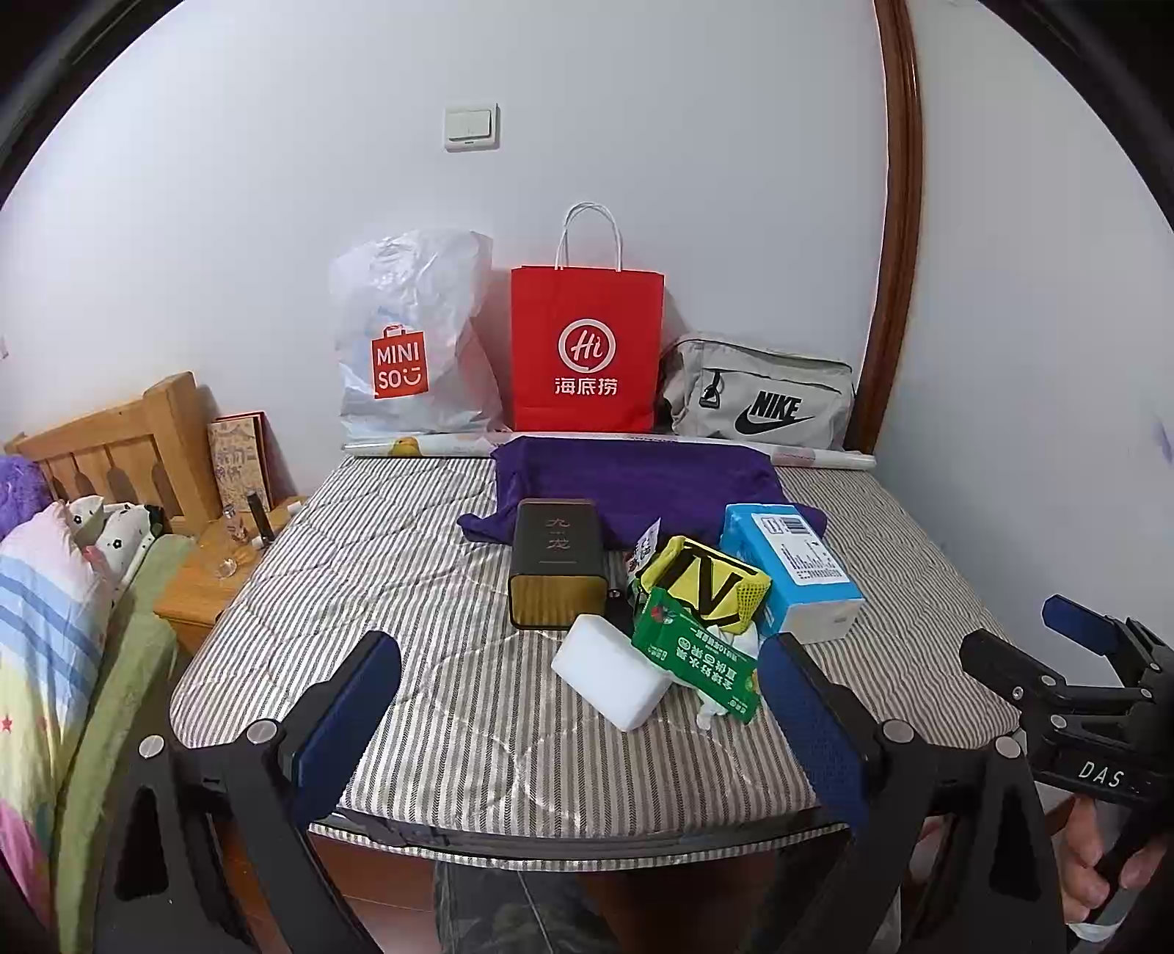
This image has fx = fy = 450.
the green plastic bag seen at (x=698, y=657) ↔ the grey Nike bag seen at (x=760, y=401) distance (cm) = 50.2
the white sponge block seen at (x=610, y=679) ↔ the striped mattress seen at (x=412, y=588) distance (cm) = 22.4
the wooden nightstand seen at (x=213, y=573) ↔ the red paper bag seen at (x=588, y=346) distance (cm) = 79.5
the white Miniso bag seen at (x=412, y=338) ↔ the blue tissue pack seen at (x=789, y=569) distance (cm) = 54.8
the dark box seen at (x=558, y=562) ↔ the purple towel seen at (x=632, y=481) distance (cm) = 27.1
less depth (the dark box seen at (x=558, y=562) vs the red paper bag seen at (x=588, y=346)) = dark box
